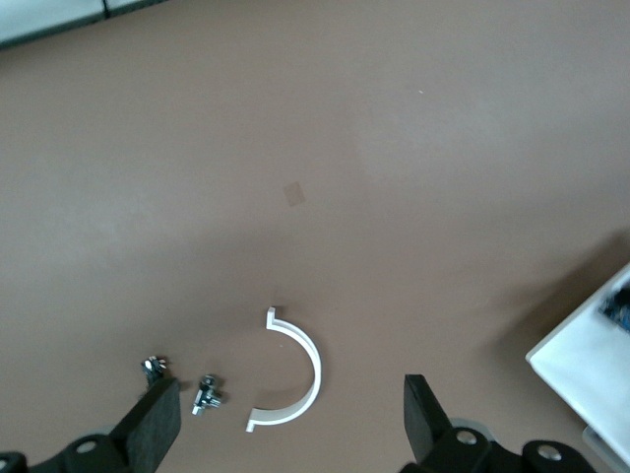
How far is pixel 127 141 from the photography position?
0.521 meters

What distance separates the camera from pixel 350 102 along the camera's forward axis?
505mm

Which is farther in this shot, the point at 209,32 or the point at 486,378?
the point at 486,378

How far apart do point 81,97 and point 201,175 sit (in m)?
0.192

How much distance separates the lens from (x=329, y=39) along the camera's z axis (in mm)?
492

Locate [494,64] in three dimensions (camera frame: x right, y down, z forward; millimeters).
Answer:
(229, -229, 492)

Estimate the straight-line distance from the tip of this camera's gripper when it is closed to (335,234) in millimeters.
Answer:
379

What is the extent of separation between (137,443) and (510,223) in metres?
0.528

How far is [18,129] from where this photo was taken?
522mm

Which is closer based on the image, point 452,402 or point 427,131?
point 427,131

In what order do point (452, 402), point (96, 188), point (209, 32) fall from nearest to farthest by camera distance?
point (209, 32)
point (96, 188)
point (452, 402)

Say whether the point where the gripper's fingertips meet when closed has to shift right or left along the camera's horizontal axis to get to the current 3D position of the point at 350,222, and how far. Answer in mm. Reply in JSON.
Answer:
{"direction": "right", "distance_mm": 56}

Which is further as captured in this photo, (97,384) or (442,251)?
(97,384)

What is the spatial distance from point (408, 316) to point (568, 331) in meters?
0.216

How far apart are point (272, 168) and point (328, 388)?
1.098ft

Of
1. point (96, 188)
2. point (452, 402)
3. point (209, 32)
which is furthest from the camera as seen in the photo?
point (452, 402)

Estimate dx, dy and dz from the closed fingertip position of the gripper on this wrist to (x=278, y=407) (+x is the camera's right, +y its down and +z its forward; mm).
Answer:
(-51, 193, 417)

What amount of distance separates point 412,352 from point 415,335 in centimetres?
2.6

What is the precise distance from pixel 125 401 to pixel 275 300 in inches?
11.38

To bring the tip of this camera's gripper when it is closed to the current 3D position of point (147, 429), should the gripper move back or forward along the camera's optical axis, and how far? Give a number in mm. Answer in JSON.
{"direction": "back", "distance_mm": 42}

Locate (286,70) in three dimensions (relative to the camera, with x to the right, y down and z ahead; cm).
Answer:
(-4.1, -22.4, 50.0)

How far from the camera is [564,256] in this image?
531 mm

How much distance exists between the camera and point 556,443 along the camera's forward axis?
9.6 cm

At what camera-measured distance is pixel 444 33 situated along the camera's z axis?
487mm

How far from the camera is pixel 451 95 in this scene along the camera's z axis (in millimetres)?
500

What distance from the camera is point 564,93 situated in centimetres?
49.5

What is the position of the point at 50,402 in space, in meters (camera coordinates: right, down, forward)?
(-0.417, 0.252, 0.590)
